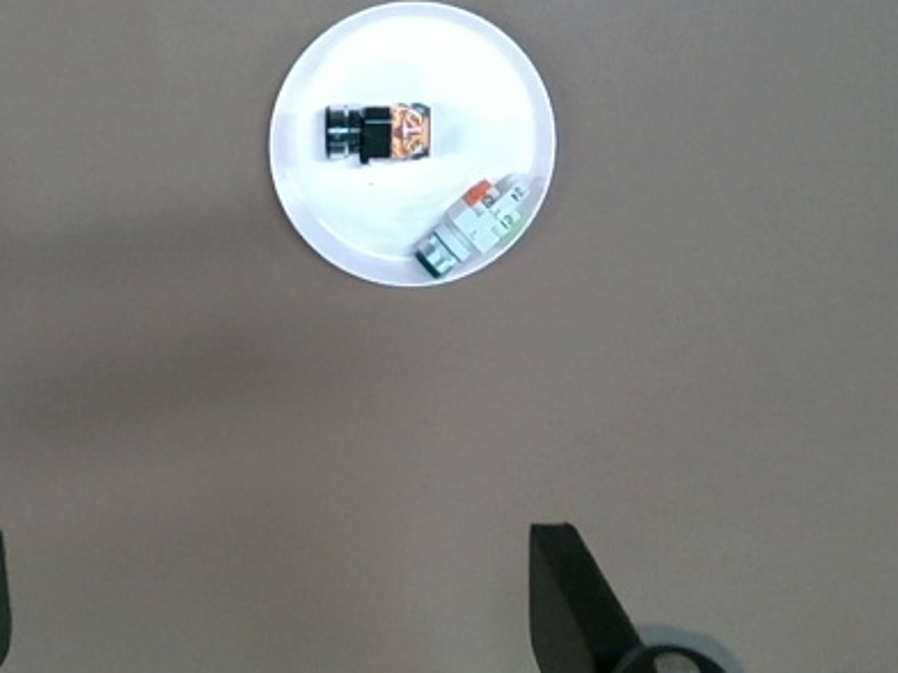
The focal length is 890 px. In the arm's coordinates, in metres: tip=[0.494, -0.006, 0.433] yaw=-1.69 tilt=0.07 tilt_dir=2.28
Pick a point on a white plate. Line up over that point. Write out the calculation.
White plate: at (363, 216)
Where the gripper would land: (332, 203)
Offset right in the picture ~ 0.021 m
Offset up in the picture ~ -0.010 m
Picture right, in the arm's axes = (cos(yaw), sin(yaw)) = (cos(-1.69), sin(-1.69)) = (-0.119, -0.993)
Picture up, in the arm's axes = (-sin(yaw), cos(yaw)) = (0.993, -0.119)
Move = offset right * picture right + offset up * picture up = 0.021 * (-0.119, -0.993) + (-0.010) * (0.993, -0.119) = (-0.012, -0.020) m
New position = tip + move = (0.494, -0.006) + (-0.012, -0.020) = (0.482, -0.026) m
Distance to move = sqrt((-0.012)**2 + (-0.020)**2) = 0.023 m
Lined up to begin with (within 0.02 m)? 0.023 >= 0.02, so no
